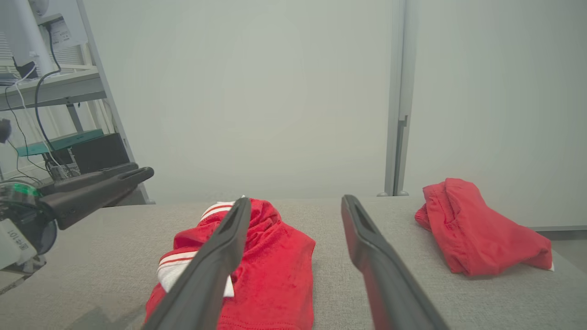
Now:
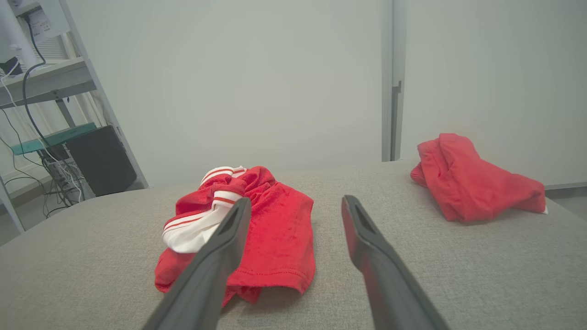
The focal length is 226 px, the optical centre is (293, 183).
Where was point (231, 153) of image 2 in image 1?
[234, 173]
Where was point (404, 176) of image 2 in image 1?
[408, 216]
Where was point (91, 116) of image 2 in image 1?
[99, 122]
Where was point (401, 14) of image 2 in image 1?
[410, 52]
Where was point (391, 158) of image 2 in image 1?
[394, 189]
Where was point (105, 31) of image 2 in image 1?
[122, 47]
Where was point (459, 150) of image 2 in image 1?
[465, 197]
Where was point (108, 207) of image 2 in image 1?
[106, 224]
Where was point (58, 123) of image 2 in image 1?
[66, 128]
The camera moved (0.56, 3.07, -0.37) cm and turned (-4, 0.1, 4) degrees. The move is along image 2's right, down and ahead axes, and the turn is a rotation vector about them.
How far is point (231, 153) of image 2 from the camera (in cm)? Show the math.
In image 1: (234, 173)
Lens distortion: small
Corrected for the turn = (234, 173) rotated by (4, -0.1, -4) degrees = (232, 161)
Shift in y = 161 − 153 = 8 px, too small to triangulate
Depth ≈ 86.8 cm
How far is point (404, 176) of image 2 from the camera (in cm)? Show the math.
In image 1: (408, 216)
Lens distortion: small
Corrected for the turn = (408, 216) rotated by (4, -0.1, -4) degrees = (408, 192)
Shift in y = 192 − 176 = 16 px
Pixels from centre = 192 − 183 = 9 px
Depth = (focal length × move down − pixels from centre × move ahead) / shift = (226 × 3.07 − 9 × (-0.37)) / 16 = (693.82 − (-3.33)) / 16 = 697.15 / 16 = 43.6 cm
